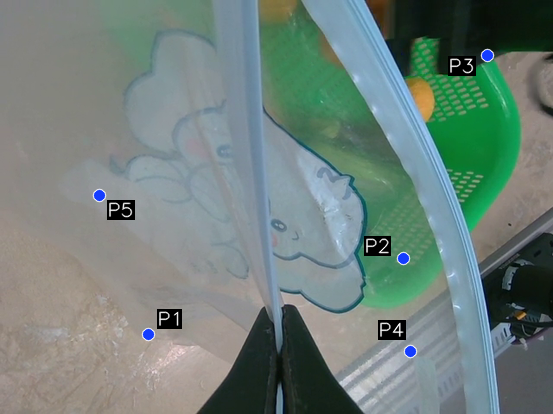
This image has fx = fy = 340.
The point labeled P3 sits 19.0 cm from the camera.
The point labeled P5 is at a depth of 29.9 cm.
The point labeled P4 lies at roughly 43.7 cm from the camera.
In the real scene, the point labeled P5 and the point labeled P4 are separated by 41.4 cm, point to point.
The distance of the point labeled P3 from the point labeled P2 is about 20.0 cm.
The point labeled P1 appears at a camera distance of 32.0 cm.
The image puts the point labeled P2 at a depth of 33.4 cm.
